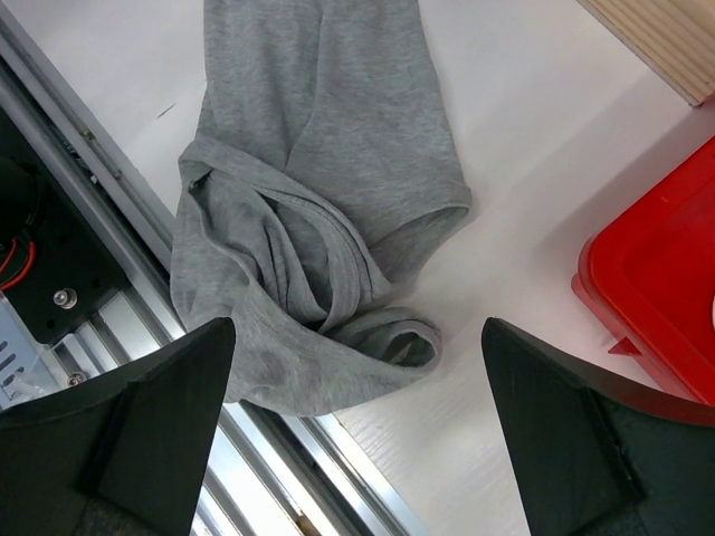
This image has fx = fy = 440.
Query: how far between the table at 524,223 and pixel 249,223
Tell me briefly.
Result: About 6.5 in, straight-line.
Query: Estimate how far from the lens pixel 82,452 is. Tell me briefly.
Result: 2.7 in or so.
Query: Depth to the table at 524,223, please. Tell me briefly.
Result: Maybe 10.5 in.
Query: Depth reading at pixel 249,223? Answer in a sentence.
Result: I'd say 10.1 in.
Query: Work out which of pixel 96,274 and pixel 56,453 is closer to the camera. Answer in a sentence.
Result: Pixel 56,453 is closer.
